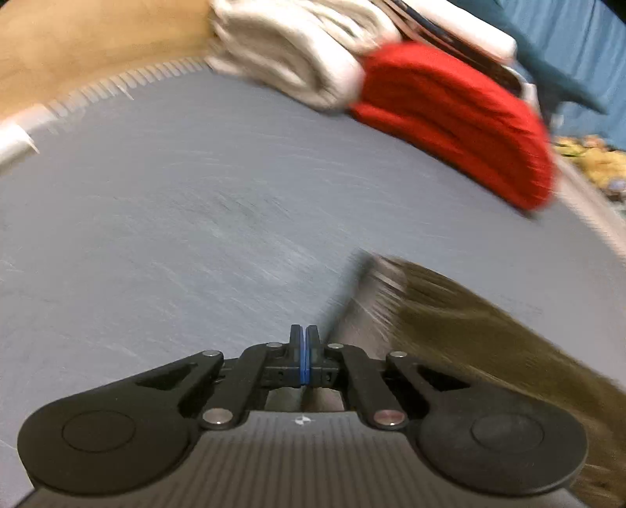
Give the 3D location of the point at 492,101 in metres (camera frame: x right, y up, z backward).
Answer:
(0.426, 0.370, -0.491)

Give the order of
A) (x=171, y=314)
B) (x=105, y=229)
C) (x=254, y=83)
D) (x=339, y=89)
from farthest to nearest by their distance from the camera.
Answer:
(x=254, y=83), (x=339, y=89), (x=105, y=229), (x=171, y=314)

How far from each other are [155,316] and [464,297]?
349mm

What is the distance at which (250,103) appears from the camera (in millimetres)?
639

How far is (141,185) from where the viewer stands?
36.8 cm

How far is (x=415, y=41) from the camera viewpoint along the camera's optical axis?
0.597 m

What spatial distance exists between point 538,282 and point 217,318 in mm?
590

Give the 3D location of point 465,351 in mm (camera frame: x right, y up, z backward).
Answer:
(176, -98, -279)

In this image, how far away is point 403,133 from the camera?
0.693m

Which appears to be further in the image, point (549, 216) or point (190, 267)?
point (549, 216)

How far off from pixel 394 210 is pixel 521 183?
433 millimetres

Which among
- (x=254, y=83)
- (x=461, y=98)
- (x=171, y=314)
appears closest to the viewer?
(x=171, y=314)

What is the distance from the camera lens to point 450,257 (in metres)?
0.422

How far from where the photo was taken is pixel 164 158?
420 millimetres

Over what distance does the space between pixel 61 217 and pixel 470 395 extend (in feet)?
1.520

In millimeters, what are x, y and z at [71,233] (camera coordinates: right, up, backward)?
(-308, 39, -286)

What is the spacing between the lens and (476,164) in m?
0.631

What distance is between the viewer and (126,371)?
0.214 meters

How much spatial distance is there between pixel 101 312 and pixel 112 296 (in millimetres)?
22

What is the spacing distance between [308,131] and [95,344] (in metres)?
0.558

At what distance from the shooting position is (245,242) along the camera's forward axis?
1.104 ft

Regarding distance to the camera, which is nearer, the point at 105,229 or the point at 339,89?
the point at 105,229

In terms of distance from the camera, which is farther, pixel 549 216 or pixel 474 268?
pixel 549 216
